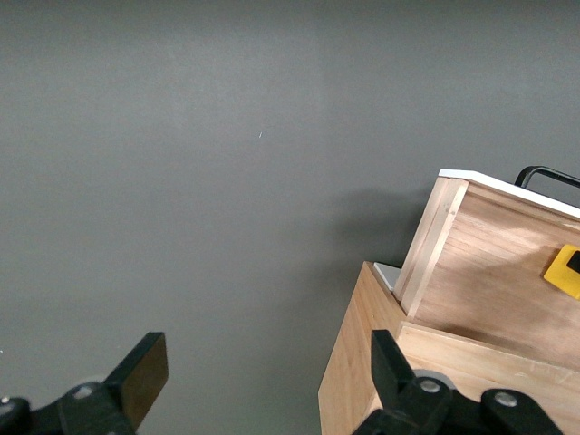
how much to move the arm left or right and up or down so it lines up with the black handle
right 31.0 cm and up 8.7 cm
Would a 13 cm advance of the TCP along its approach vector fall short of the black handle?
yes
tcp to the yellow block along the approach axis, how far
25.0 cm
Which way is the yellow block from the gripper, left or right?
right
